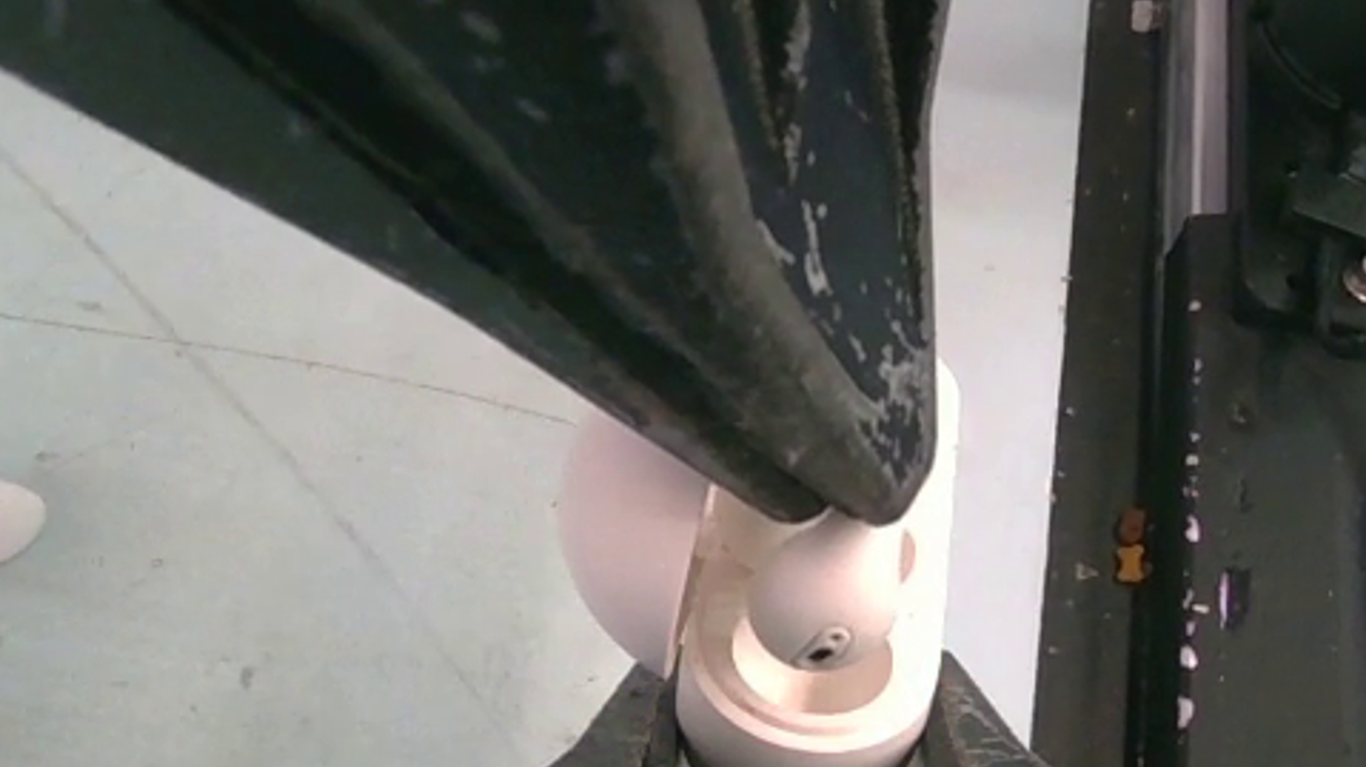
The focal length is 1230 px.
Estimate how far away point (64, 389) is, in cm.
27.3
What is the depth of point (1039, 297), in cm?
32.6
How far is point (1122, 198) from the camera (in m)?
0.357
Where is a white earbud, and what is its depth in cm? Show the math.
Pixel: (828, 580)
Opposite edges: (751, 588), (899, 595)
Size in the image = √((899 − 751)² + (595 − 588)²) = 148 px
Actual size ≈ 1.4 cm
Distance from the camera = focal length × actual size ÷ size in the image = 1230 × 1.4 ÷ 148 = 11.6 cm
